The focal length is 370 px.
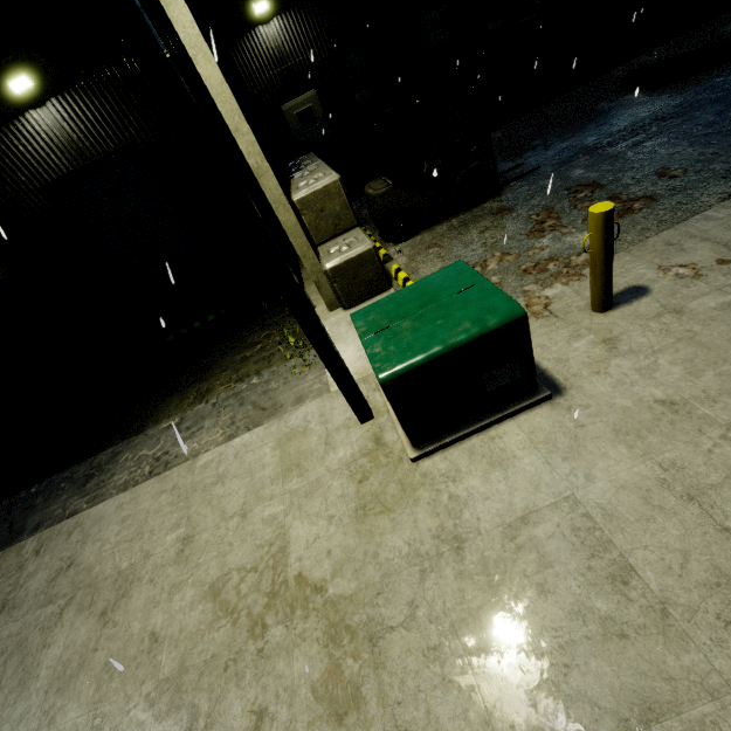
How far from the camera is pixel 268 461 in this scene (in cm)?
452

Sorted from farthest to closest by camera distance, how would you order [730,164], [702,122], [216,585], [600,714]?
1. [702,122]
2. [730,164]
3. [216,585]
4. [600,714]

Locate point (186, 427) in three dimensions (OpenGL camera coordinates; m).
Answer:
(-3.31, -1.14, -6.92)

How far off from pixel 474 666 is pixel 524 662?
0.31m

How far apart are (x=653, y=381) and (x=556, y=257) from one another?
109 inches

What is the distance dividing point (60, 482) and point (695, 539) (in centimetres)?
947

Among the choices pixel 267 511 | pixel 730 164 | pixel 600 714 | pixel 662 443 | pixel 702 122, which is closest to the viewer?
pixel 600 714

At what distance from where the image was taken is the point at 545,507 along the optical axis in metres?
2.95

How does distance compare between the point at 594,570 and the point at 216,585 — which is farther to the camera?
the point at 216,585

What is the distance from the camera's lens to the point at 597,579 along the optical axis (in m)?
2.50

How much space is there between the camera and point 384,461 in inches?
152

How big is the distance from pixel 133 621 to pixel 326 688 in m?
2.22

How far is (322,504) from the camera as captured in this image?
12.4 ft

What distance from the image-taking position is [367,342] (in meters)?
3.61

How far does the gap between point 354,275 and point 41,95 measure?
30.4ft

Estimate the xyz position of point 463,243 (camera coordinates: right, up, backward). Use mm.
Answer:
(1817, 2254, -6931)

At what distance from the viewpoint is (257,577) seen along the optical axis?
11.4 feet

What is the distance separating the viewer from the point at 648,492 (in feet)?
9.03

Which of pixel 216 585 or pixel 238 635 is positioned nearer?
pixel 238 635

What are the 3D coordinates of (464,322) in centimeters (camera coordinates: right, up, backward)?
(86, 38, -325)

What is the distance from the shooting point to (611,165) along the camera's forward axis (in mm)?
6937

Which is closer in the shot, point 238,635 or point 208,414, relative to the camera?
point 238,635

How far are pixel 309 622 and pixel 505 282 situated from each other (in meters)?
4.88
